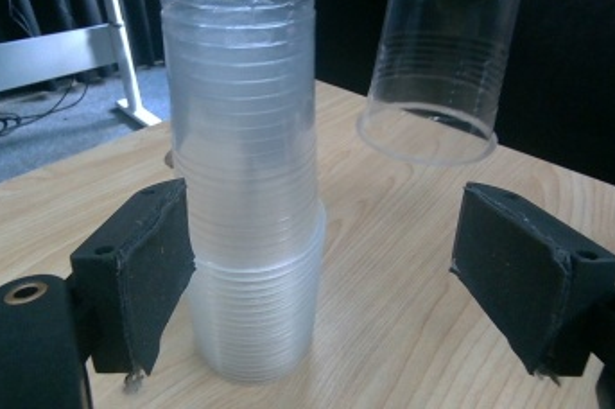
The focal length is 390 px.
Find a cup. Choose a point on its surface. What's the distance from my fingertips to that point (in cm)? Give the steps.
Where the fingertips would meet: at (320, 220), depth ≈ 11.4 cm
Cup: at (427, 117), depth ≈ 16.8 cm
Forward = object depth - fingertip depth = 16.8 - 11.4 = 5.4 cm
Right of the fingertips ≈ 5.1 cm
Down from the fingertips ≈ -4.1 cm
Distance = sqrt(forward^2 + right^2 + down^2) = sqrt(5.4^2 + 5.1^2 + (-4.1)^2) = 8.5 cm
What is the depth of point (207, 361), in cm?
21.7
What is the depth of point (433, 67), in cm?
15.5
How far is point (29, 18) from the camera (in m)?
1.67
